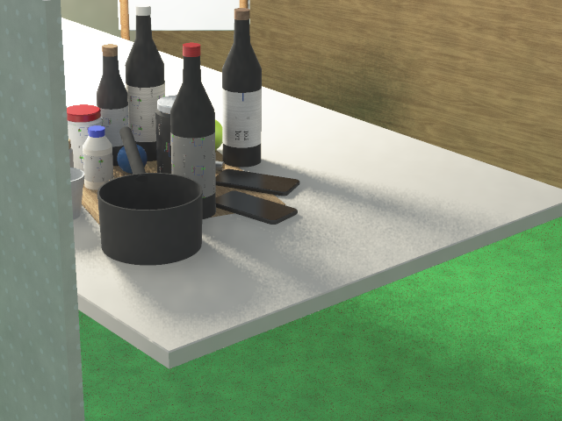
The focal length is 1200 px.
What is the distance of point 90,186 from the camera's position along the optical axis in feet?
7.267

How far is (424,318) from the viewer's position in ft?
11.579

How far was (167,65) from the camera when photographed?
3.026 metres

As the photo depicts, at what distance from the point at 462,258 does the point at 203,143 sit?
80.55 inches

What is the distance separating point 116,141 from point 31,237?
81.0 centimetres

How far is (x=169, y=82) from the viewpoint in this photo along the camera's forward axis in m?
2.886

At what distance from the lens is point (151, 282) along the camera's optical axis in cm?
185.4

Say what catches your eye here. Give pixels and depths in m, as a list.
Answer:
- phone [255,207]: 2.122 m

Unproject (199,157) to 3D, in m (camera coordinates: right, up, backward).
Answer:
(-0.138, 0.090, -2.044)

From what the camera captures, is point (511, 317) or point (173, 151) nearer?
point (173, 151)

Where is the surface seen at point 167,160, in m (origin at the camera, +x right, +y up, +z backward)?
(-0.211, 0.092, -2.233)

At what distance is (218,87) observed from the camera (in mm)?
2850

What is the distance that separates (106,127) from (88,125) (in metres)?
0.066

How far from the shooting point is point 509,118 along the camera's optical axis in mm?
4433

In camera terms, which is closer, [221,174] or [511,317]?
[221,174]

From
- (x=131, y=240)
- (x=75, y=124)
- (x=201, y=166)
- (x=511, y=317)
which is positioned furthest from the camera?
(x=511, y=317)

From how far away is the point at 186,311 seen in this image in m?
1.765

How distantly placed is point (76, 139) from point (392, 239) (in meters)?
0.641
